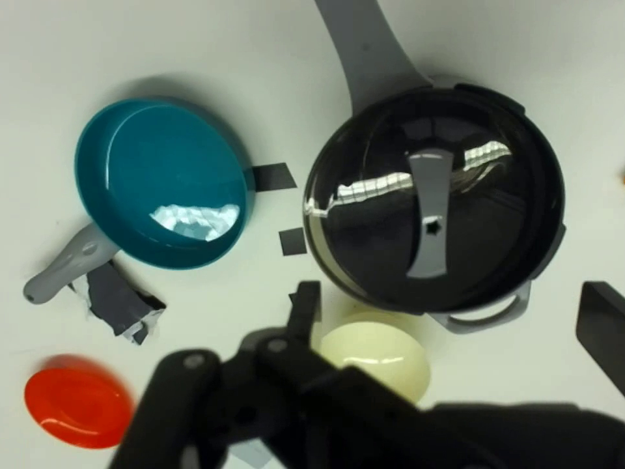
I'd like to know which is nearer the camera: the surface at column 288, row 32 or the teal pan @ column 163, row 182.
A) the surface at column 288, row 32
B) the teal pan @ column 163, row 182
A
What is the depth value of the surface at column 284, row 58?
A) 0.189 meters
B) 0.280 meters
B
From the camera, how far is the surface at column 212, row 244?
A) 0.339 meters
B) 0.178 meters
A
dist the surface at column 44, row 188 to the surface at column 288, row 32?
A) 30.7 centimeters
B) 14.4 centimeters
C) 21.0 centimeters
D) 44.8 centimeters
C
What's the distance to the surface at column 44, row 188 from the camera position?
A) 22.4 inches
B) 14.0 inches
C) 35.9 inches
B
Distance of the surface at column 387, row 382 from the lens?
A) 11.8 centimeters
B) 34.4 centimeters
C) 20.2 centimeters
B
